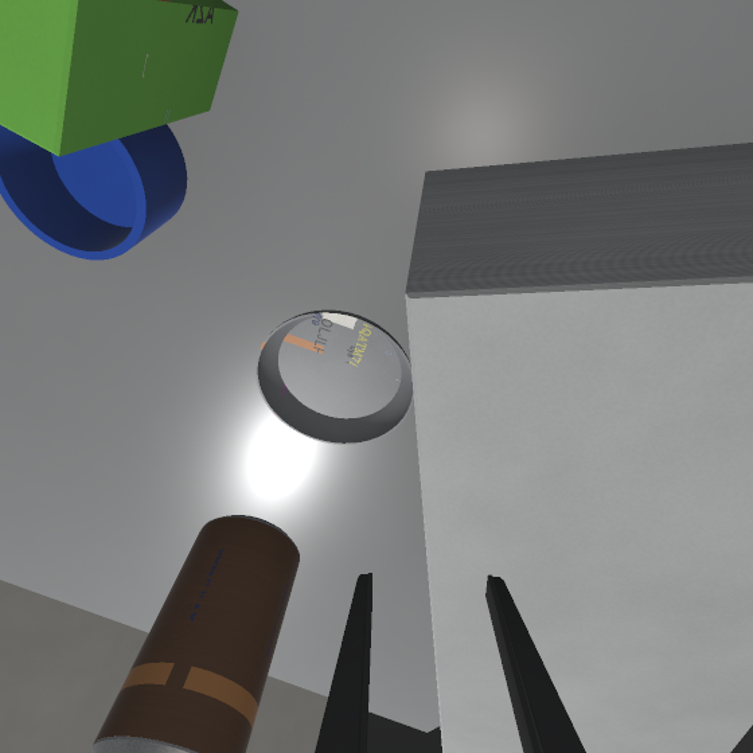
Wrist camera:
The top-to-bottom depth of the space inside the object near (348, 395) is 0.011 m.
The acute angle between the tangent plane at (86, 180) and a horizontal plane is 0°.
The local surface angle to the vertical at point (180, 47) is 0°.
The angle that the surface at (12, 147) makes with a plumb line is 2°.
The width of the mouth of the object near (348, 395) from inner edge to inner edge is 0.068 m.
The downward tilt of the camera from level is 54°.
